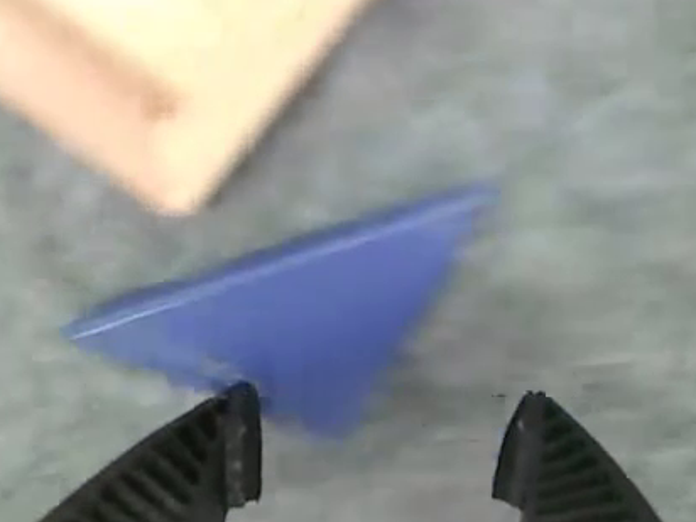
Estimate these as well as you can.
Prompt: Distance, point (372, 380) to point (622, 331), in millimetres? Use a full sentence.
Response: The distance separating point (372, 380) and point (622, 331) is roughly 44 mm.

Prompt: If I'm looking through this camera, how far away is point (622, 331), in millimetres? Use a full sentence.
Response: The distance between the lens and point (622, 331) is 138 mm.

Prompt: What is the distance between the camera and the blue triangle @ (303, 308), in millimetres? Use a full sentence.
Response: In this image, the depth of the blue triangle @ (303, 308) is roughly 128 mm.

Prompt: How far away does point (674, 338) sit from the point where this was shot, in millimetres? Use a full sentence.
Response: The distance from the camera to point (674, 338) is 140 mm.

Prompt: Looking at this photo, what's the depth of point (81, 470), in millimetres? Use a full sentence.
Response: Measured from the camera, point (81, 470) is 137 mm away.

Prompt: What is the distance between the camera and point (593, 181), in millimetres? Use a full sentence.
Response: Along the camera's viewing axis, point (593, 181) is 127 mm out.

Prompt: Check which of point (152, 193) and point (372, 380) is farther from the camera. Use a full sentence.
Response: Comparing how far point (152, 193) and point (372, 380) are from the camera, the farther is point (372, 380).

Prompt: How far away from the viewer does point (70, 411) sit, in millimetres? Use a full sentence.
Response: From the viewpoint of this photo, point (70, 411) is 132 mm away.

